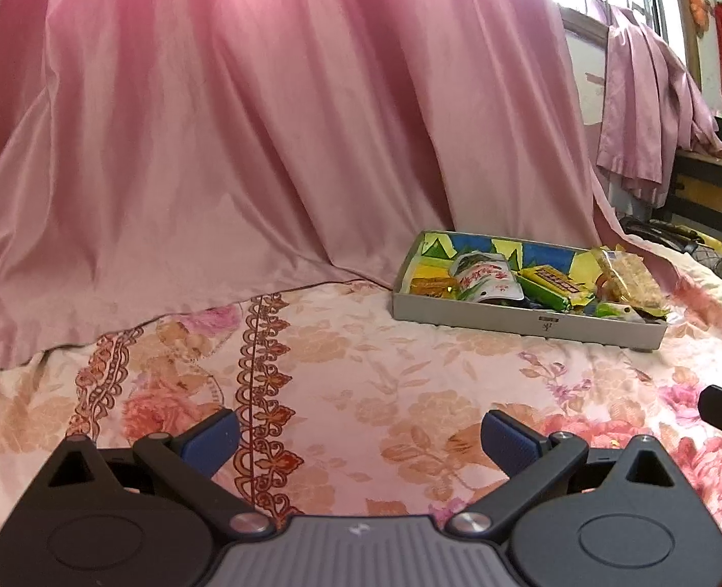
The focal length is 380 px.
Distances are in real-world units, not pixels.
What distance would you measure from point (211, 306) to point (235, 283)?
0.238 feet

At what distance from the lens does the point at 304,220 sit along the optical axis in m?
0.583

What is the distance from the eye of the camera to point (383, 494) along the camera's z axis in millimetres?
225

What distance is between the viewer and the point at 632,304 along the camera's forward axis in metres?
0.361

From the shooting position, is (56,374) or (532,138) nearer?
(56,374)

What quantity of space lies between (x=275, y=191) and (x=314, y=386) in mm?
349

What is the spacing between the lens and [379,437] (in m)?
0.274

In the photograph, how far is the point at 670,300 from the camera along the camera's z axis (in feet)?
1.438

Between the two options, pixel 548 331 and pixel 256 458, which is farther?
pixel 548 331

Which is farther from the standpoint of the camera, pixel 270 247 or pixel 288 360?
pixel 270 247

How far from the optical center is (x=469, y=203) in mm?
608

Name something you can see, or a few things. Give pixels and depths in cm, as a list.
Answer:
- pink curtain (255, 145): 52.0 cm
- flowered bedspread (358, 375): 34.9 cm
- tray (526, 318): 39.9 cm

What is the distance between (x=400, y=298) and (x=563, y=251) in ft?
1.127

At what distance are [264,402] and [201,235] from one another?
1.135 ft

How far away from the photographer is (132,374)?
0.319m

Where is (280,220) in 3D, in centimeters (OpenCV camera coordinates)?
(-12.7, -11.7, 58.8)

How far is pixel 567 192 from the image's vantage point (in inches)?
22.06

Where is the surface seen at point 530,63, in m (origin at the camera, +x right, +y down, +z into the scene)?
(0.284, -0.396, 0.507)
